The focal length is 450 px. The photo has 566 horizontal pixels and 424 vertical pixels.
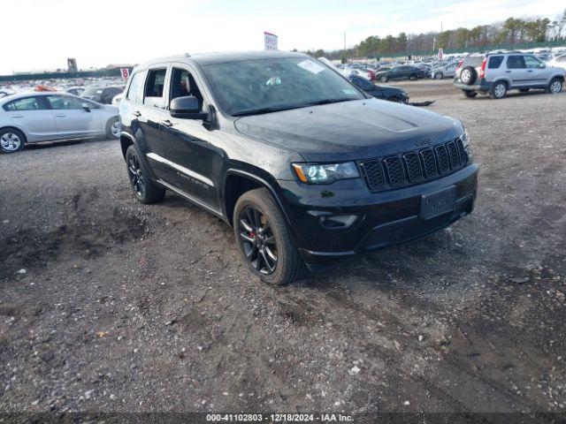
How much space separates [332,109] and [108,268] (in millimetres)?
2654

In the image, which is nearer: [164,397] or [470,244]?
[164,397]

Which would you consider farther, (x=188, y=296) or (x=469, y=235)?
(x=469, y=235)

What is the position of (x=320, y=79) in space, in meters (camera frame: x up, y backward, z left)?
(1.40, -4.74, -0.40)

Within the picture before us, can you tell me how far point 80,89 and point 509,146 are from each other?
2283 centimetres

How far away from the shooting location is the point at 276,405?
2555mm

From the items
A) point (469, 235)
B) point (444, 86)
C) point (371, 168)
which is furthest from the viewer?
point (444, 86)

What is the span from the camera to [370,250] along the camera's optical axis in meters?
3.26

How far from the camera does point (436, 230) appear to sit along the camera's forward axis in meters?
3.56

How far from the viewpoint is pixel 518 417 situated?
235cm

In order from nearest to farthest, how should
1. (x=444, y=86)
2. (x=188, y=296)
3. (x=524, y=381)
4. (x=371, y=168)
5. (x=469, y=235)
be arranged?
(x=524, y=381) < (x=371, y=168) < (x=188, y=296) < (x=469, y=235) < (x=444, y=86)

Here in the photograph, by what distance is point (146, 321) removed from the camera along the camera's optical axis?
11.3 feet

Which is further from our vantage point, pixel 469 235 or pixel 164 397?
pixel 469 235

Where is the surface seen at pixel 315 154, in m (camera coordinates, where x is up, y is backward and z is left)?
(0.41, -3.15, -0.23)

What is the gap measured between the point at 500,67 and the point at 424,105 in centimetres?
370

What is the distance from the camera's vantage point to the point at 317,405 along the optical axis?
2.52 meters

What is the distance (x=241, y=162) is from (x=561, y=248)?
307 cm

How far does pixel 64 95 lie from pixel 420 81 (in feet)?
99.1

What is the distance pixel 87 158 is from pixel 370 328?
8390 mm

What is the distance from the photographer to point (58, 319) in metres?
3.52

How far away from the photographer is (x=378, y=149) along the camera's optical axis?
10.4ft

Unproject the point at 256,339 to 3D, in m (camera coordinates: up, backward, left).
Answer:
(-0.90, -3.14, 0.18)

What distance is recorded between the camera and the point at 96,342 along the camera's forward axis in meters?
3.20
